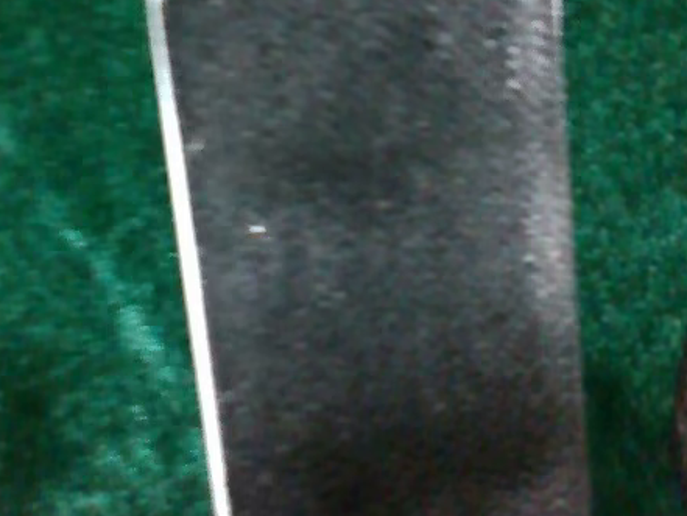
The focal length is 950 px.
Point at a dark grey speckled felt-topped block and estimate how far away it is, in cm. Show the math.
Location: (355, 41)
Edges: (175, 216), (568, 195)
Size in the image = √((568 - 175)² + (216 - 195)²) = 394 px
Physical size ≈ 5.4 cm
Distance from the camera = focal length · physical size / size in the image = 950 · 5.4 / 394 = 13.0 cm
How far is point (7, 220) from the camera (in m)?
0.164
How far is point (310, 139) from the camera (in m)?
0.129
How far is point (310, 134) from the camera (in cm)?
12.9
